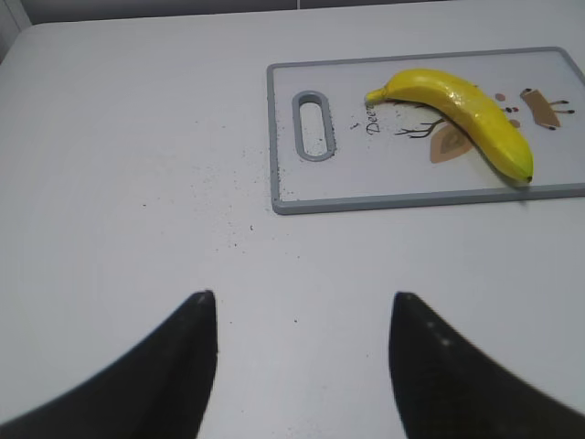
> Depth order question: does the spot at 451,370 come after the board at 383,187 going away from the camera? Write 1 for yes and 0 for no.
0
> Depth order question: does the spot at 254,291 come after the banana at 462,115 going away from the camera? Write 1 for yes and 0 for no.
0
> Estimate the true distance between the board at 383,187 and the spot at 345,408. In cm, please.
~20.4 cm
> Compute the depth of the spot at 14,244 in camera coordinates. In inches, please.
Approximately 16.8 in.
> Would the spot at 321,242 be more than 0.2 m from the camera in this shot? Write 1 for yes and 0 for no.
1
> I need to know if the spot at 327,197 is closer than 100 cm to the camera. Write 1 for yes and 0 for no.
1
